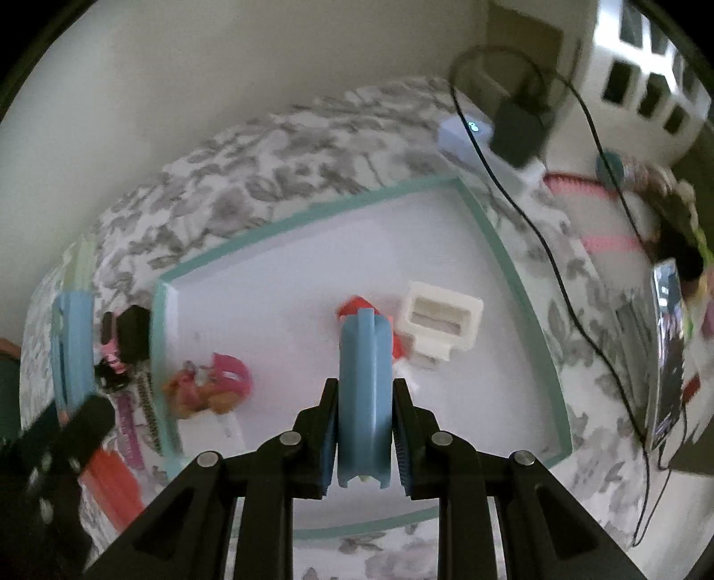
The white rectangular holder is approximately 5cm in width.
The real-world distance between the white rectangular holder located at (441, 316) and the tray located at (476, 256) is approximately 7cm.
In this photo, of the tray and the white rectangular holder, the one closer to the camera is the white rectangular holder.
Judging by eye, the charger is 16cm from the camera.
